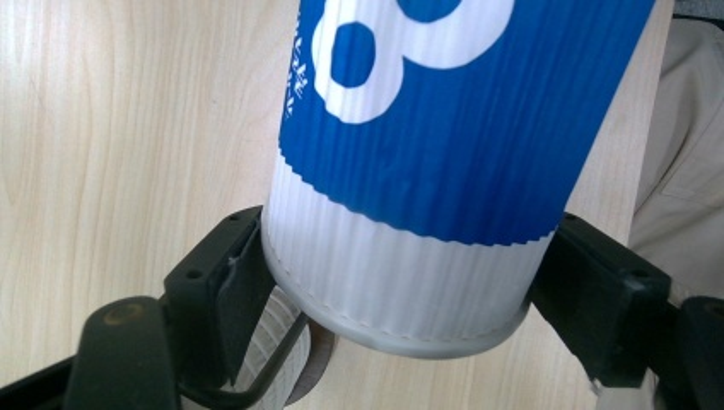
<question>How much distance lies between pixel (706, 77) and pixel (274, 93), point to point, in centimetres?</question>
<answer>33.6 cm</answer>
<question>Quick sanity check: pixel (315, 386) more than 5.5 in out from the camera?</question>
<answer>Yes</answer>
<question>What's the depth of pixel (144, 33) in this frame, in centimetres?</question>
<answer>24.8 cm</answer>
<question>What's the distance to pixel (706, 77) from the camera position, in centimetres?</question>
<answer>29.3 cm</answer>
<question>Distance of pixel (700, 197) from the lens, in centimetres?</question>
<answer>30.4 cm</answer>
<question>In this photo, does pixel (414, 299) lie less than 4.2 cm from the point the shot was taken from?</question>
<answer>No</answer>
